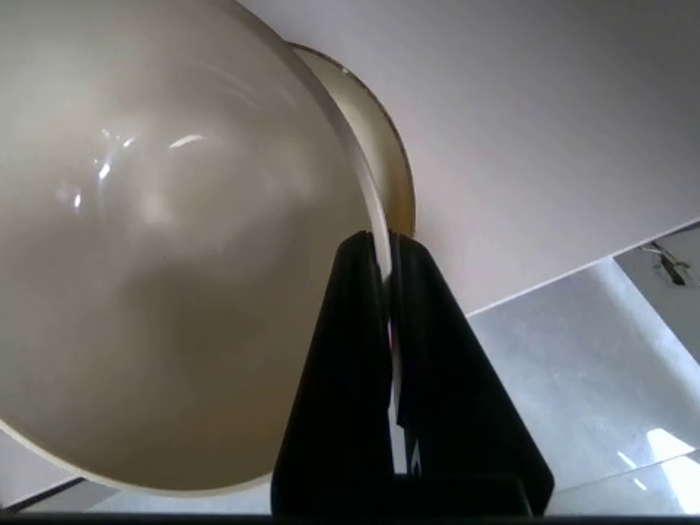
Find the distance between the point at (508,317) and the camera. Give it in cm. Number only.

59

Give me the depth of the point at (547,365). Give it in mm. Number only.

578

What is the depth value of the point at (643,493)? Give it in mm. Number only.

546

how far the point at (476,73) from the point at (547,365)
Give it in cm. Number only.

47

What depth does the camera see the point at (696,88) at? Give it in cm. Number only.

17

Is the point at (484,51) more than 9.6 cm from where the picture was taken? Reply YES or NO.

YES

